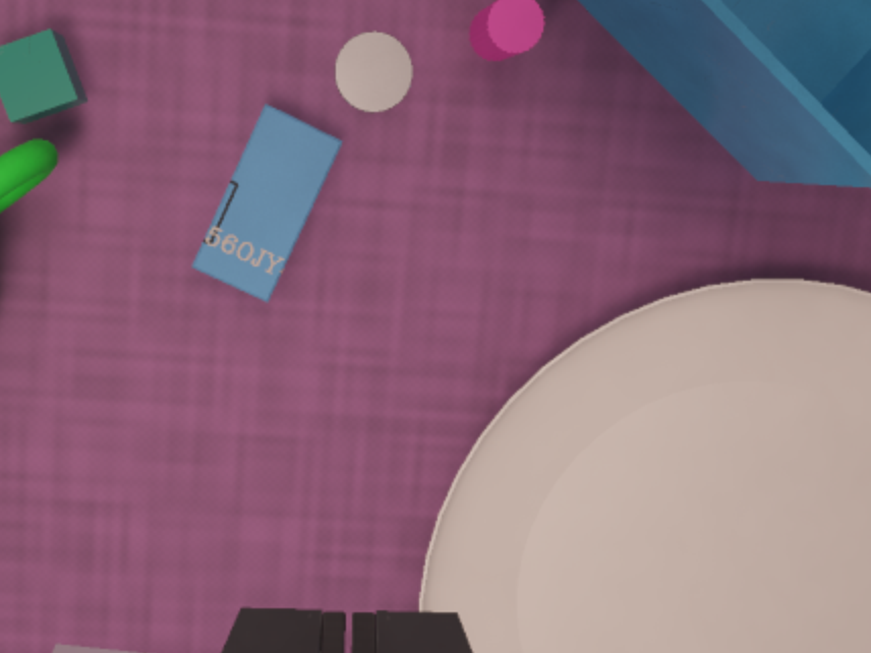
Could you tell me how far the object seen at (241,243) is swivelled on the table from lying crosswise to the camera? 64 deg
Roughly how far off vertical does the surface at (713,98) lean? 0 deg
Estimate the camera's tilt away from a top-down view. 12 deg
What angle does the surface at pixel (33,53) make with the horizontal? 0 deg
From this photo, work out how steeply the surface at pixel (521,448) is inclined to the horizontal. 22 deg
